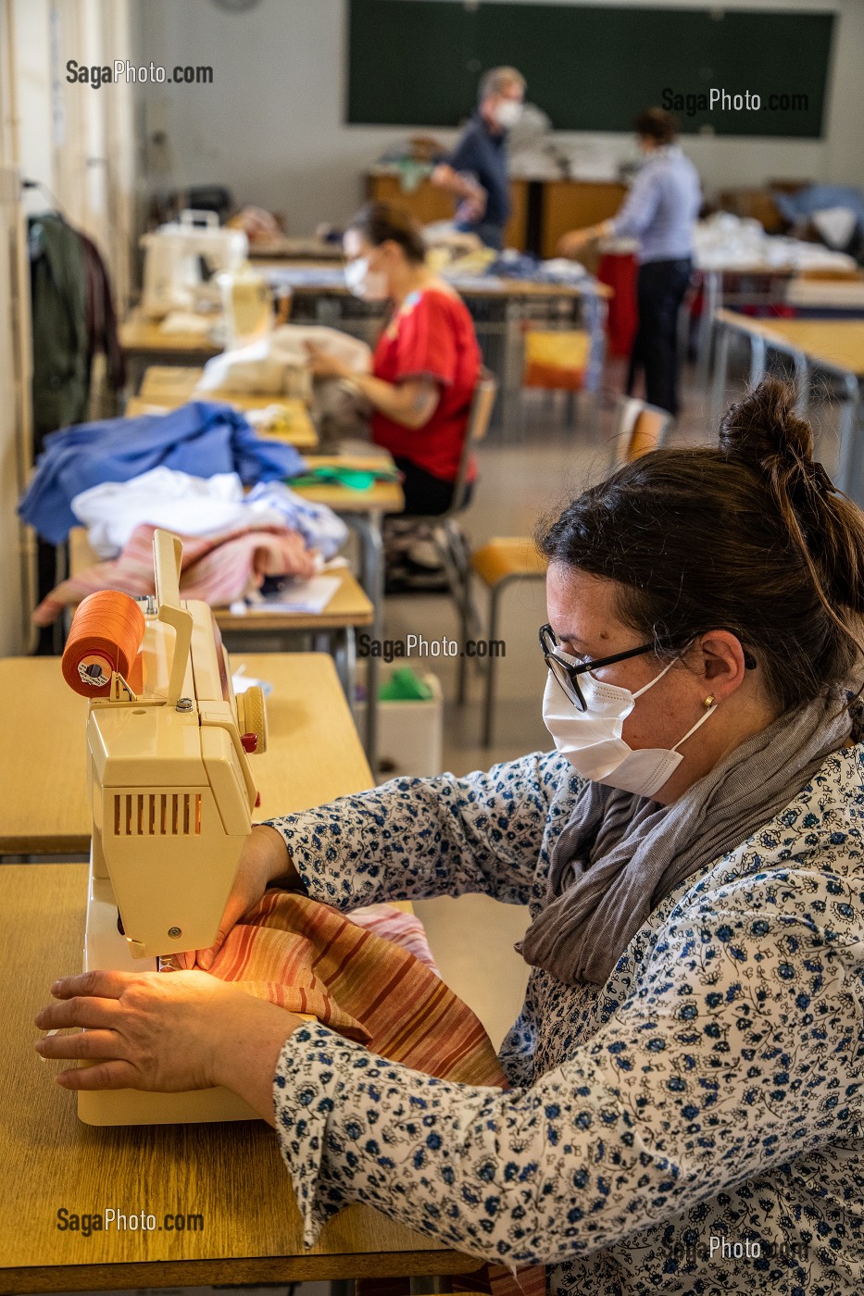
camera-to-white face mask on seated woman at pixel column 606, row 738 distance (m) = 1.51
closest between the blue floral print sleeve at pixel column 602, row 1110 and the white fabric pile at pixel column 201, row 509 = blue floral print sleeve
